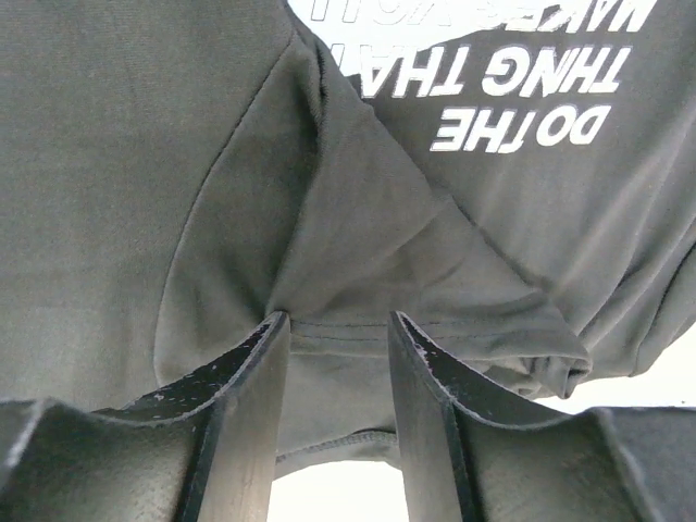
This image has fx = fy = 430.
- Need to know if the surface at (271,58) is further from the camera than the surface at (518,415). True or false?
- true
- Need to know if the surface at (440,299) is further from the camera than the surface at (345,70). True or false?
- true
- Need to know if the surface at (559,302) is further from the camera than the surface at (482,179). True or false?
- true
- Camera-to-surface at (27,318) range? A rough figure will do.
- 5 inches
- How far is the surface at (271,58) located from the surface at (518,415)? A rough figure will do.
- 3 inches
